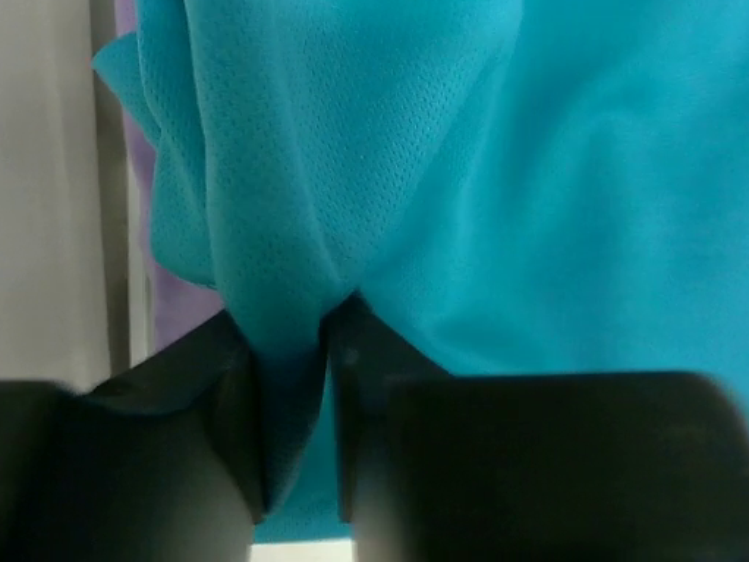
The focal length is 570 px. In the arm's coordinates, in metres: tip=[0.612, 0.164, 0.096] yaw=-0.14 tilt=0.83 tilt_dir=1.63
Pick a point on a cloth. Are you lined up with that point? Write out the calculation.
Cloth: at (573, 56)
Where the gripper would land if lowered vertically: (327, 263)
Gap right in the image ≈ 0.072 m
Gap up in the image ≈ 0.062 m
Image right, in the arm's axes = (cos(yaw), sin(yaw)) = (cos(-0.14), sin(-0.14)) = (0.990, -0.140)
Image up, in the arm's axes = (-sin(yaw), cos(yaw)) = (0.140, 0.990)
Move = gap right * image right + gap up * image up = 0.072 * (0.990, -0.140) + 0.062 * (0.140, 0.990) = (0.080, 0.051) m
Goal = tip + move = (0.612, 0.164) + (0.080, 0.051) = (0.692, 0.215) m
Length of the move = sqrt(0.080^2 + 0.051^2) = 0.095 m
Lined up (within 0.02 m)? 0.095 >= 0.02, so no
